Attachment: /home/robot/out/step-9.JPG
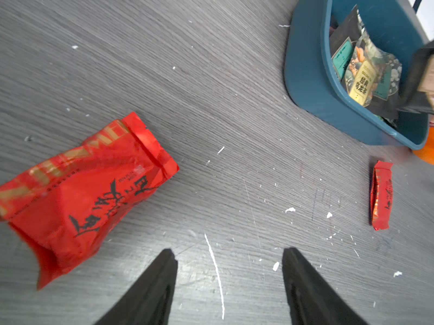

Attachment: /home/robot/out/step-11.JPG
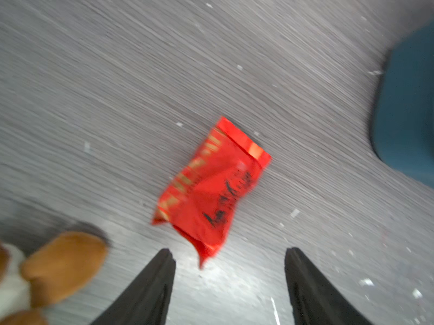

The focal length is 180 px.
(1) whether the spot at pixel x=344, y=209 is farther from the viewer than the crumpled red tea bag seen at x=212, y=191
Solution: yes
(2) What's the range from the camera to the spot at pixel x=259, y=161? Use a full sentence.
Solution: Judging by eye, the spot at pixel x=259, y=161 is 0.155 m from the camera.
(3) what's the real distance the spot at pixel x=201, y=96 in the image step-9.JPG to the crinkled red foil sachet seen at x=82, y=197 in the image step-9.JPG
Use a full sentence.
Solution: The vector from the spot at pixel x=201, y=96 in the image step-9.JPG to the crinkled red foil sachet seen at x=82, y=197 in the image step-9.JPG has a length of 0.117 m.
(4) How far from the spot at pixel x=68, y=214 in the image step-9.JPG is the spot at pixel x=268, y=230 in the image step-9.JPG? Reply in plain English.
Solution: Straight-line distance, the spot at pixel x=268, y=230 in the image step-9.JPG to the spot at pixel x=68, y=214 in the image step-9.JPG: 0.175 m.
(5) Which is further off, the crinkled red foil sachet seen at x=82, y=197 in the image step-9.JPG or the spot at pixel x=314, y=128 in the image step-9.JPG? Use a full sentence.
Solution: Of the crinkled red foil sachet seen at x=82, y=197 in the image step-9.JPG and the spot at pixel x=314, y=128 in the image step-9.JPG, the one farther from the camera is the spot at pixel x=314, y=128 in the image step-9.JPG.
